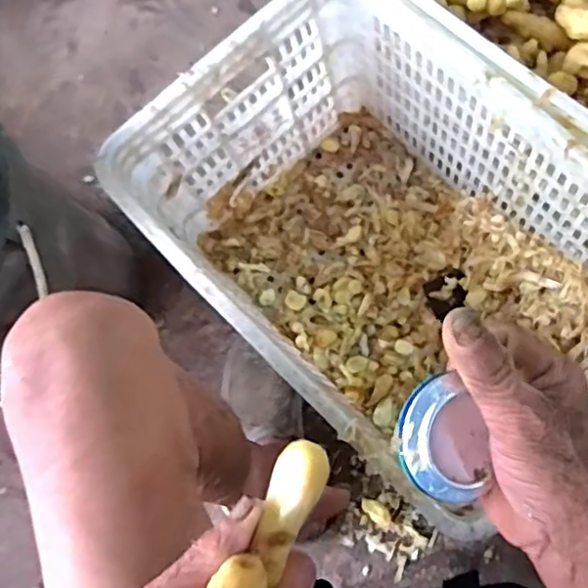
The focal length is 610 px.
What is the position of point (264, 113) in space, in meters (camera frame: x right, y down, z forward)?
(-0.026, -0.219, 0.769)

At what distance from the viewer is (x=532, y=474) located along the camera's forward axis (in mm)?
266

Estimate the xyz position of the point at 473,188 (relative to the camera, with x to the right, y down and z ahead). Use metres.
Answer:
(0.252, -0.145, 0.806)

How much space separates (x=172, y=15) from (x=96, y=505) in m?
0.864

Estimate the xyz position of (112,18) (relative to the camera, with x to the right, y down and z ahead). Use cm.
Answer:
(-27.2, -43.9, 105.4)

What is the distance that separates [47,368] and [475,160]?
1.815 ft

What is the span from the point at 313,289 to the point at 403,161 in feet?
0.755

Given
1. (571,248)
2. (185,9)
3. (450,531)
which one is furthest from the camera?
(185,9)

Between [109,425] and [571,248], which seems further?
[571,248]

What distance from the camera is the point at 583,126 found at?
1.910ft

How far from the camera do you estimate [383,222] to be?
33.78 inches

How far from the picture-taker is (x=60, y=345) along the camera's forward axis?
0.400 metres

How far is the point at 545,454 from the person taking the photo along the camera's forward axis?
26.5 cm

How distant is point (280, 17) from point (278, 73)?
0.262ft

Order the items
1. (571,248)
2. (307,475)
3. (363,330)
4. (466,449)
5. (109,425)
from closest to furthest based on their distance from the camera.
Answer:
(466,449), (307,475), (109,425), (571,248), (363,330)

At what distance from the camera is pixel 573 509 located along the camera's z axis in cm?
26.0

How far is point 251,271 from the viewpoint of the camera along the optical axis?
0.880 metres

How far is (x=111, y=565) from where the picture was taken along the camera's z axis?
1.302 ft

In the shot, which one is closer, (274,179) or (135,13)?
(274,179)

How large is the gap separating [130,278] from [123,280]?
0.024 metres

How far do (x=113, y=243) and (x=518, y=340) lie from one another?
2.091ft

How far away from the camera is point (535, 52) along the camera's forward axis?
696 mm
